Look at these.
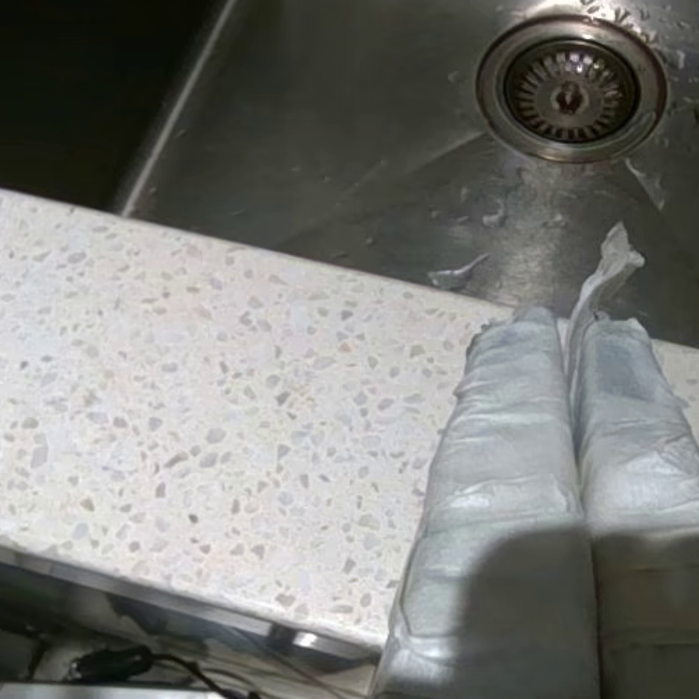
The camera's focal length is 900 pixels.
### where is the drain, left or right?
Right.

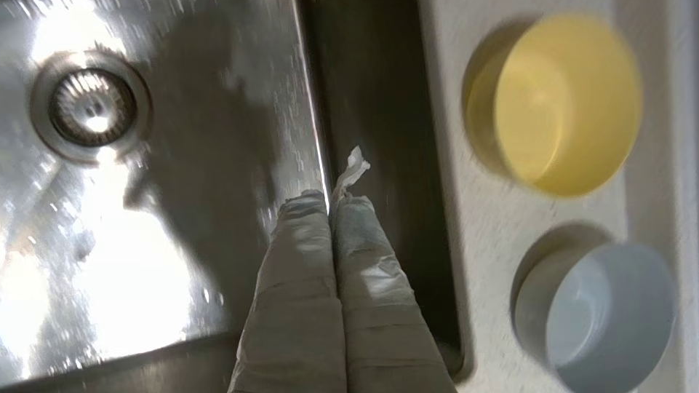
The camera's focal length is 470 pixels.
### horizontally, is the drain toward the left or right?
Left.

